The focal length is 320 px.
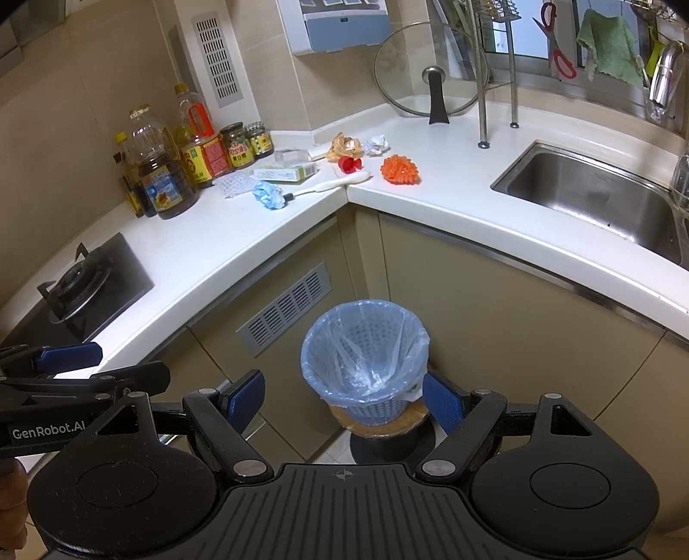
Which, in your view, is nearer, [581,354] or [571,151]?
[581,354]

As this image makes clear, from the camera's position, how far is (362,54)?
2.325ft

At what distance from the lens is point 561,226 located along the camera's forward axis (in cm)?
37.7

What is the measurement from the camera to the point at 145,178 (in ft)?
1.955

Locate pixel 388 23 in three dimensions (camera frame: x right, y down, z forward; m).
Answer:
(0.126, -0.743, 0.627)

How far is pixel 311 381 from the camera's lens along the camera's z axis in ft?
1.866

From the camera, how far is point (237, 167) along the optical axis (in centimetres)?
79.6

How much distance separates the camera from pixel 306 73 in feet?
2.083

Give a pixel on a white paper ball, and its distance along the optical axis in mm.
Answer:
(376, 143), 639 mm

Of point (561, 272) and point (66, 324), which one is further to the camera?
point (66, 324)

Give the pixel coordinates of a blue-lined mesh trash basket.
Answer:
[365,358]

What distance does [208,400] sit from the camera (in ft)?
0.282

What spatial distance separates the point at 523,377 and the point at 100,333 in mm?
779

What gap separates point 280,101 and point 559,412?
882 mm

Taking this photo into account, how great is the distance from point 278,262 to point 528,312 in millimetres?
438

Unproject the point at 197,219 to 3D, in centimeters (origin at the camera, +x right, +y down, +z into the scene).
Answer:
(-30.8, -16.7, 62.4)

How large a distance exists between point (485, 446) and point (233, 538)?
0.060m

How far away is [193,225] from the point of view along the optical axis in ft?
2.002
